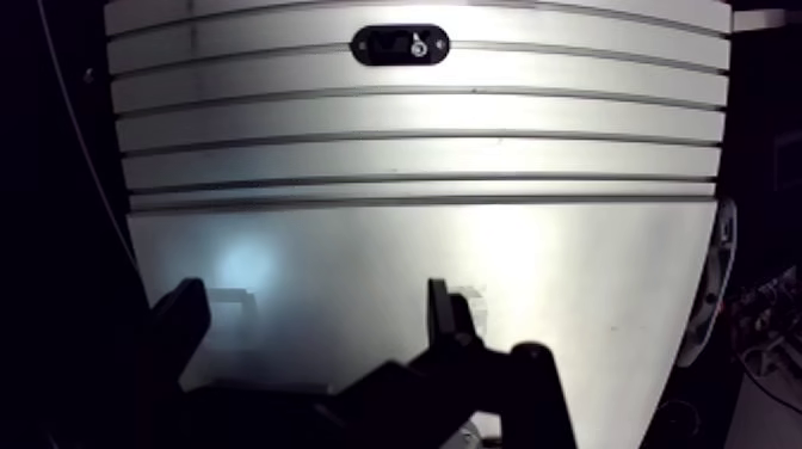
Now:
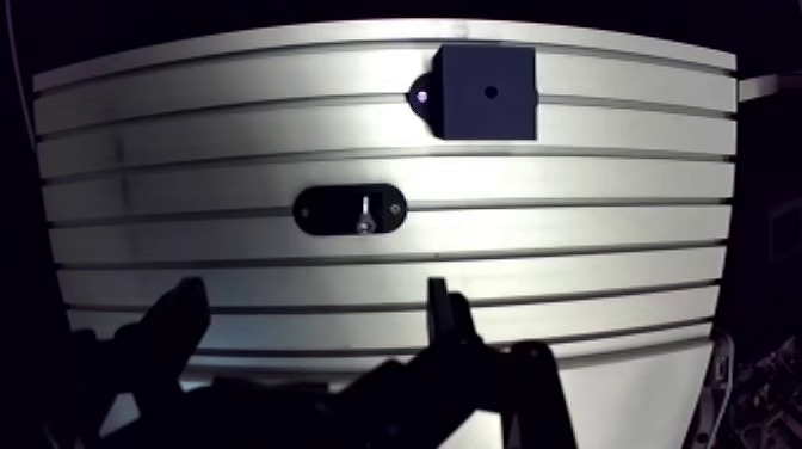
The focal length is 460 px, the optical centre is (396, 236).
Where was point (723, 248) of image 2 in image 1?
[723, 115]
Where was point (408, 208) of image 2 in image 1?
[451, 46]
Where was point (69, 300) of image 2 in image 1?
[126, 147]
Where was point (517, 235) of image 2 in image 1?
[543, 76]
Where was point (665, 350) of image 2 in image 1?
[674, 201]
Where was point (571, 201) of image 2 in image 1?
[588, 52]
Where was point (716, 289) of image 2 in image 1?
[718, 152]
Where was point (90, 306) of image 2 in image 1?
[147, 150]
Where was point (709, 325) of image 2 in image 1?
[713, 185]
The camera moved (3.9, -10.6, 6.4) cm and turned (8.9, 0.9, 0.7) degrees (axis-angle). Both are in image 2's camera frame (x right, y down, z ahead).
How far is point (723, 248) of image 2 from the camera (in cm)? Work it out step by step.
Same point in image 1: (723, 115)
Lens distortion: too large to triangulate
Depth by eye: about 44.6 cm
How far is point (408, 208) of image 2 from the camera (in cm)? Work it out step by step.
Same point in image 1: (451, 46)
Lens distortion: too large to triangulate
Depth by eye: about 42.7 cm
